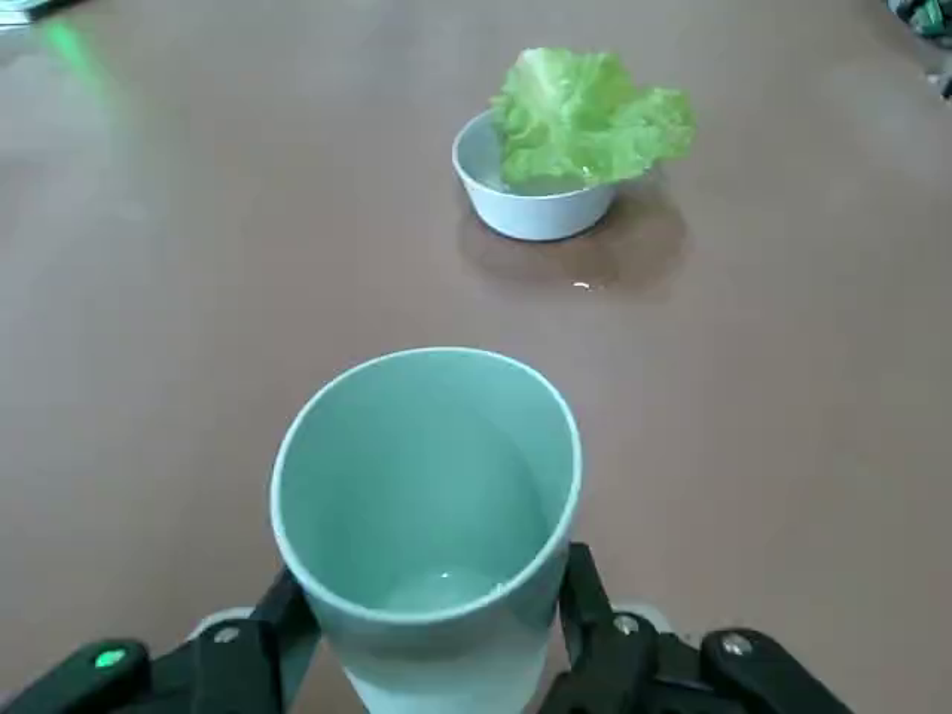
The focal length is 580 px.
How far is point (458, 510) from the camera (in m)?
0.173
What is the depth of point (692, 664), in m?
0.100
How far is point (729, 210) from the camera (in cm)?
39.6
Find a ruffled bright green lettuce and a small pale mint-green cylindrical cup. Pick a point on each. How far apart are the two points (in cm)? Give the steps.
Ruffled bright green lettuce: pixel (573, 119), depth ≈ 38.1 cm
Small pale mint-green cylindrical cup: pixel (427, 479), depth ≈ 16.6 cm
Gap in the image plane ≈ 20.9 cm
Depth gap = 38.1 - 16.6 = 21.5 cm
Distance = √(gap in the image plane² + depth gap²) = √(20.9² + 21.5²) = 30.0 cm
